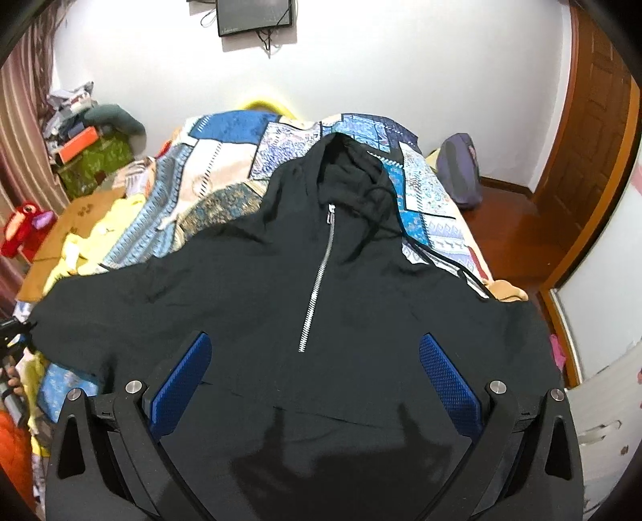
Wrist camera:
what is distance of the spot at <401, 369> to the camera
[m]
Close to 0.220 metres.
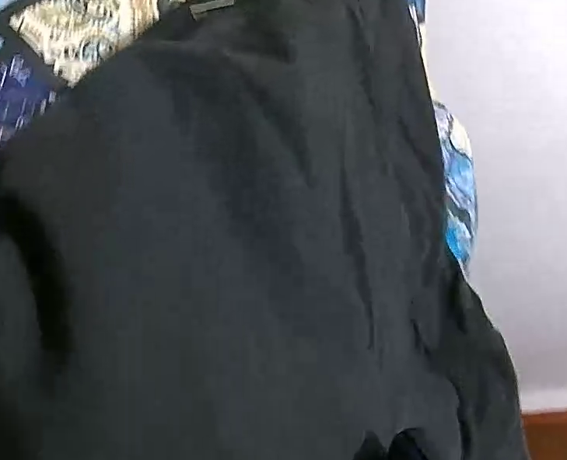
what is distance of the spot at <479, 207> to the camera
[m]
Close to 1.447 metres.
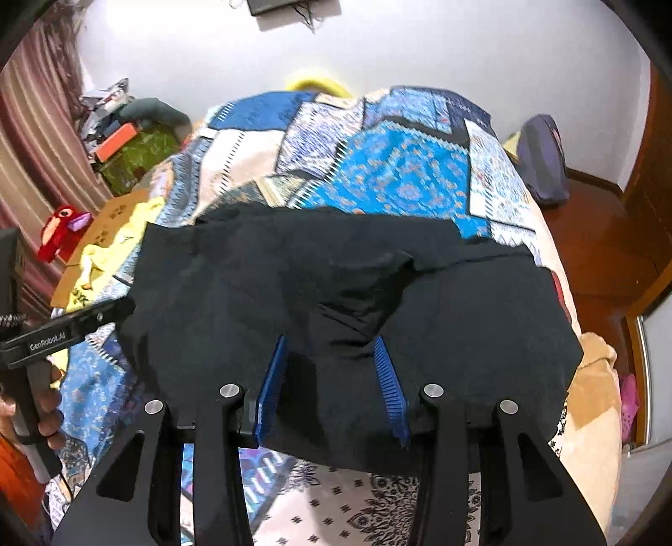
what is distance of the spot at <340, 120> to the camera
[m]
Close to 0.467 metres.
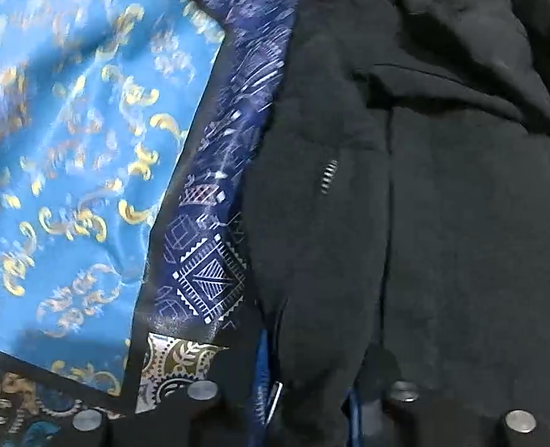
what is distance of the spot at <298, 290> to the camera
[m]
Close to 0.117 metres.
